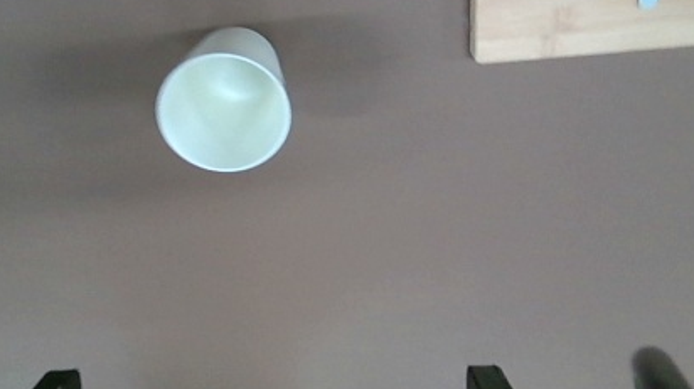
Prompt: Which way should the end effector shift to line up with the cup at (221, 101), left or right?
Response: left

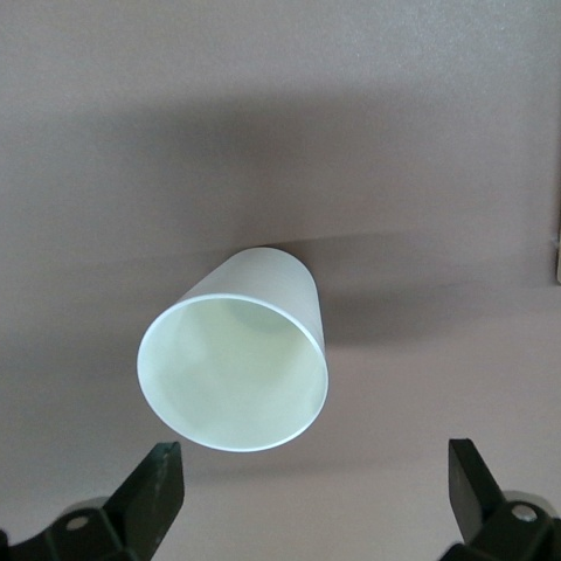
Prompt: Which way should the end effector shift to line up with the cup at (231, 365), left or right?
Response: left

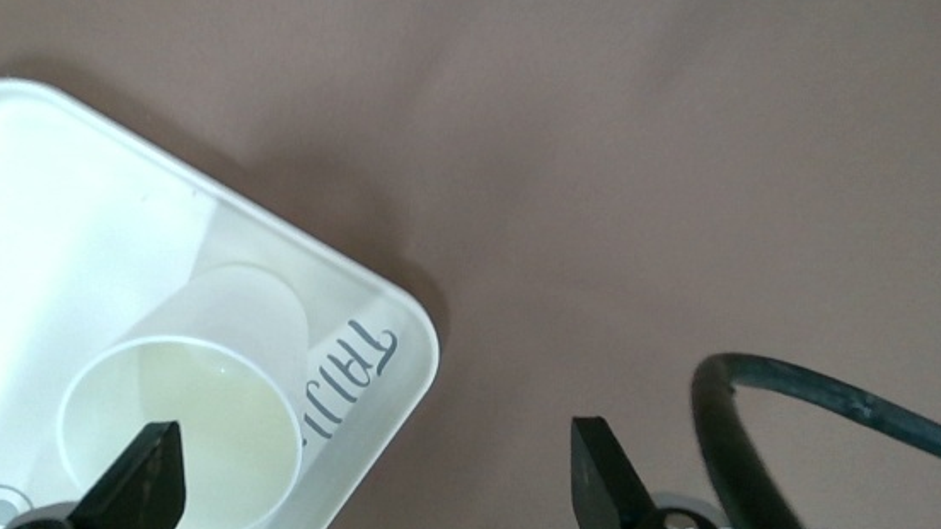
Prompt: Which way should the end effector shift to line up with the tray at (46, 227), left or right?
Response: left

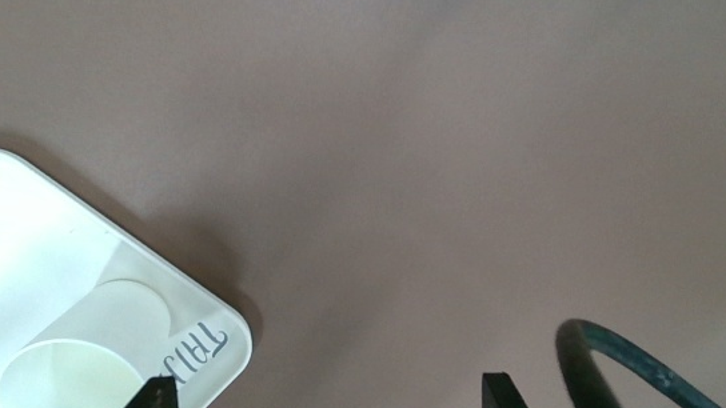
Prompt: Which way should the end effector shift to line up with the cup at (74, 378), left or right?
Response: left

